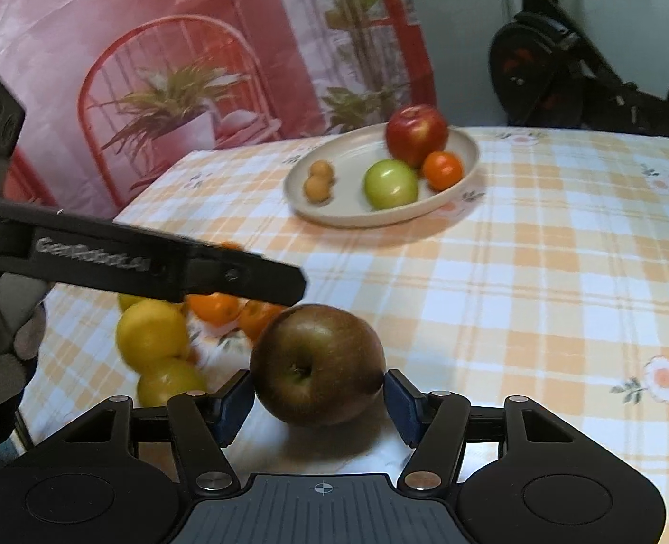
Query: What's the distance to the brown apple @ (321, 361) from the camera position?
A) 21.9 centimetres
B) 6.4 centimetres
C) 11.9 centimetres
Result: C
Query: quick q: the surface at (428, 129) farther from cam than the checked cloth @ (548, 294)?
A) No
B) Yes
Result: B
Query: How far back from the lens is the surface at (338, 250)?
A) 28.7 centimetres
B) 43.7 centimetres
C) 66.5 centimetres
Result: A
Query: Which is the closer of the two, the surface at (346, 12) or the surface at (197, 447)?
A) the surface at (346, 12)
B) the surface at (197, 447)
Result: B
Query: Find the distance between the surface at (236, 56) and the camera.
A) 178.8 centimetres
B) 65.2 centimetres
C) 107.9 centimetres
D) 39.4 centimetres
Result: B
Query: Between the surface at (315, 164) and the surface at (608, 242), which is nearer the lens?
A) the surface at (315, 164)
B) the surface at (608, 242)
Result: B
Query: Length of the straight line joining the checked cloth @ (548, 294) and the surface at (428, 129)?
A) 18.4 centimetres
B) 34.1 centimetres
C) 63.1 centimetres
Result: A
